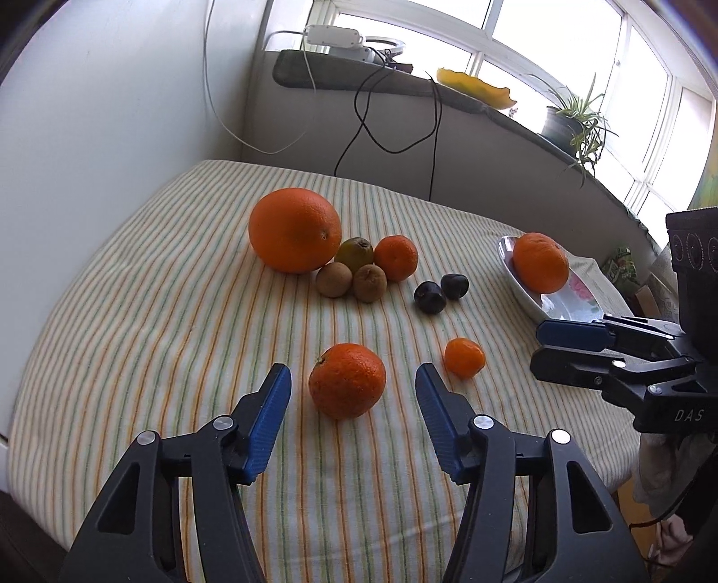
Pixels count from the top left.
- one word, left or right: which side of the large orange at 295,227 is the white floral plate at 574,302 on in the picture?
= right
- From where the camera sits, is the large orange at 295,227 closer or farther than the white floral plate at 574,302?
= closer
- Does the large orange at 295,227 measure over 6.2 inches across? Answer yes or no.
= no
